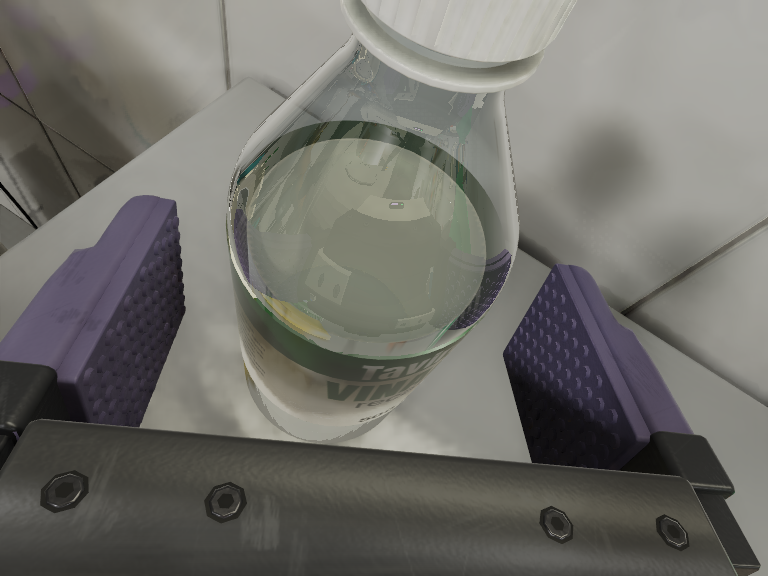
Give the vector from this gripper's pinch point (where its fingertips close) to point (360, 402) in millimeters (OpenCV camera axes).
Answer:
(-1, 34, 10)

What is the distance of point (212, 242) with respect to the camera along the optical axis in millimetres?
239

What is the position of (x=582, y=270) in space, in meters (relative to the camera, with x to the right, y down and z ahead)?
(0.052, -0.005, 0.125)

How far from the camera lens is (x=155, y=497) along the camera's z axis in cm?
5.6

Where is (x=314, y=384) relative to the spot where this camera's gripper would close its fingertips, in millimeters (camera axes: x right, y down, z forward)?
(-13, 26, -2)

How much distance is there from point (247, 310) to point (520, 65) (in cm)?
8.2

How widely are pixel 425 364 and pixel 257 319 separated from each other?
4.3 centimetres

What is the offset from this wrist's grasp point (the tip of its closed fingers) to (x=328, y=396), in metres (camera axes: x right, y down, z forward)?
(-0.010, 0.031, 0.005)

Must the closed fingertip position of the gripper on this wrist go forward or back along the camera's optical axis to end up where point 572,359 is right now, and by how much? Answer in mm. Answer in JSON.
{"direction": "back", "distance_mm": 20}

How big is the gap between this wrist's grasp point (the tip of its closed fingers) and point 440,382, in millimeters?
114

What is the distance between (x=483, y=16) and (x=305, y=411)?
12.9cm

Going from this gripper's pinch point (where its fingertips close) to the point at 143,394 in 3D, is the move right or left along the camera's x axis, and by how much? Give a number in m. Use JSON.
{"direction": "left", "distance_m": 0.048}

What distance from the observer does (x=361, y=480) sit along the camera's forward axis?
0.208 ft

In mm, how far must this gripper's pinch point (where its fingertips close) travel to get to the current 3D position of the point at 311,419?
59

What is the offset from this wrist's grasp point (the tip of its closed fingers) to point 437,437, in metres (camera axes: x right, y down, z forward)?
(0.030, 0.068, 0.087)

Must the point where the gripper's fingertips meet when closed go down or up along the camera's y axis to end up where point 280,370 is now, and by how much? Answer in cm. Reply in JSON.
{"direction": "down", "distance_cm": 2.3}

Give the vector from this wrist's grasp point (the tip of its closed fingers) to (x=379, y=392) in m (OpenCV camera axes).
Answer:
(0.004, 0.029, 0.003)

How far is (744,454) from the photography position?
0.815 ft

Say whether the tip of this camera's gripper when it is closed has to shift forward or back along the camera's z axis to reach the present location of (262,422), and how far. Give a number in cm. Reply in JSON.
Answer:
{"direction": "forward", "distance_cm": 7.4}

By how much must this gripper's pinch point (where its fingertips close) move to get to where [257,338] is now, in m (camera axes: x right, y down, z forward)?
(-0.028, 0.013, -0.004)
